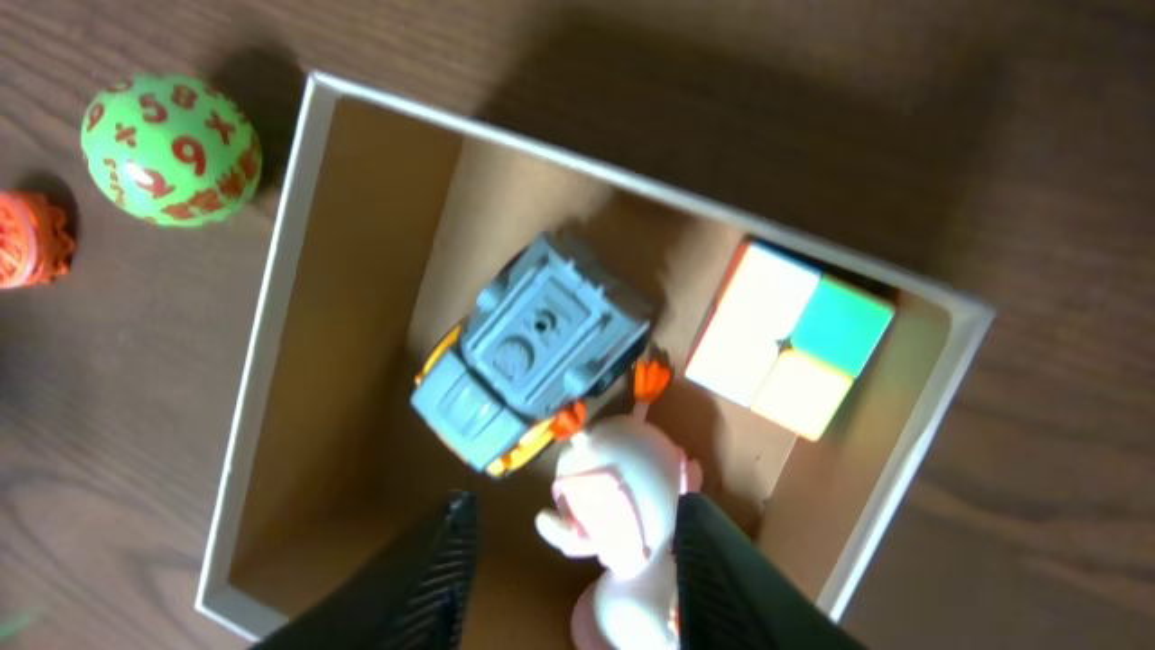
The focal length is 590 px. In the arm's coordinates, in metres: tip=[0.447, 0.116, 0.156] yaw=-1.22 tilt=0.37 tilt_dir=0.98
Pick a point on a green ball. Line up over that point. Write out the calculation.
Green ball: at (170, 145)
Where the gripper would land: (655, 358)
Error right in the image ~ -0.190 m
Error up in the image ~ 0.086 m
Image right, in the arm's axes = (cos(yaw), sin(yaw)) = (cos(-1.22), sin(-1.22)) = (0.344, -0.939)
Image up, in the arm's axes = (-sin(yaw), cos(yaw)) = (0.939, 0.344)
Move = error right * image right + error up * image up = -0.190 * (0.344, -0.939) + 0.086 * (0.939, 0.344) = (0.015, 0.208) m
Goal = tip + move = (0.447, 0.116) + (0.015, 0.208) = (0.462, 0.324) m
Distance to move = sqrt(0.015**2 + 0.208**2) = 0.209 m
Lined up already (within 0.02 m)? 0.209 >= 0.02, so no
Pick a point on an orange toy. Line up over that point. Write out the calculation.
Orange toy: at (38, 246)
Where the gripper would land: (655, 358)
Error right in the image ~ -0.323 m
Error up in the image ~ 0.045 m
Image right, in the arm's axes = (cos(yaw), sin(yaw)) = (cos(-1.22), sin(-1.22)) = (0.344, -0.939)
Image up, in the arm's axes = (-sin(yaw), cos(yaw)) = (0.939, 0.344)
Move = error right * image right + error up * image up = -0.323 * (0.344, -0.939) + 0.045 * (0.939, 0.344) = (-0.069, 0.319) m
Goal = tip + move = (0.447, 0.116) + (-0.069, 0.319) = (0.378, 0.435) m
Distance to move = sqrt((-0.069)**2 + 0.319**2) = 0.326 m
Lined up already (within 0.02 m)? 0.326 >= 0.02, so no
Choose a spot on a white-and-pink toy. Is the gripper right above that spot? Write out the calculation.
White-and-pink toy: at (623, 477)
Where the gripper would land: (655, 358)
Error right in the image ~ -0.008 m
Error up in the image ~ -0.039 m
Image right, in the arm's axes = (cos(yaw), sin(yaw)) = (cos(-1.22), sin(-1.22)) = (0.344, -0.939)
Image up, in the arm's axes = (-sin(yaw), cos(yaw)) = (0.939, 0.344)
Move = error right * image right + error up * image up = -0.008 * (0.344, -0.939) + (-0.039) * (0.939, 0.344) = (-0.039, -0.006) m
Goal = tip + move = (0.447, 0.116) + (-0.039, -0.006) = (0.408, 0.110) m
Distance to move = sqrt((-0.039)**2 + (-0.006)**2) = 0.039 m
Lined up (within 0.02 m)? 0.039 >= 0.02, so no
